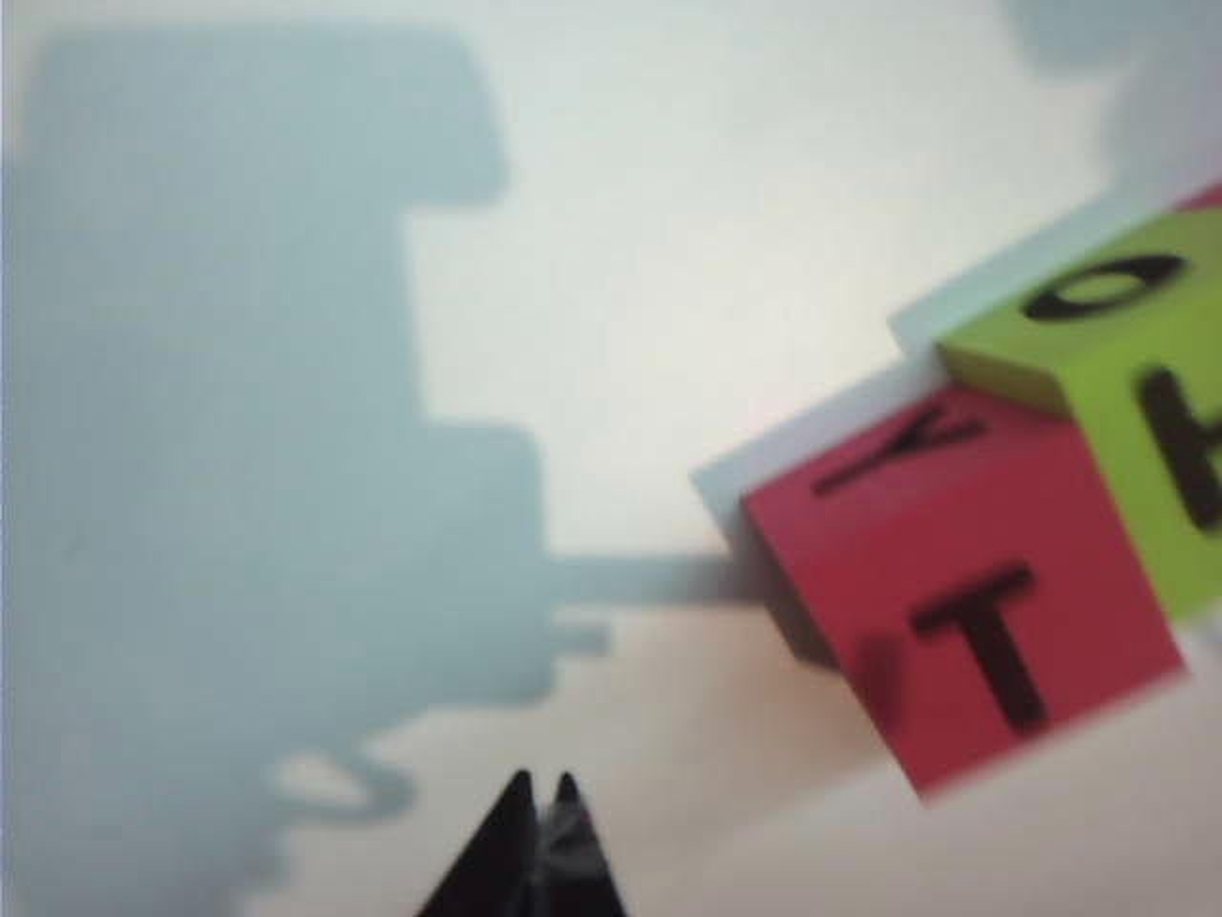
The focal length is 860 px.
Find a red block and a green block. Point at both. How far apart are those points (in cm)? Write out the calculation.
Red block: pixel (957, 554), depth ≈ 14.1 cm
Green block: pixel (1110, 344), depth ≈ 13.1 cm
Gap across the image ≈ 3.8 cm
Depth gap = 14.1 − 13.1 = 1.0 cm
Total distance = √(gap across the image² + depth gap²) = √(3.8² + 1.0²) = 3.9 cm
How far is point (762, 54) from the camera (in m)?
0.16
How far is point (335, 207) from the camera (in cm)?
16.4
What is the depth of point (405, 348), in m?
0.17
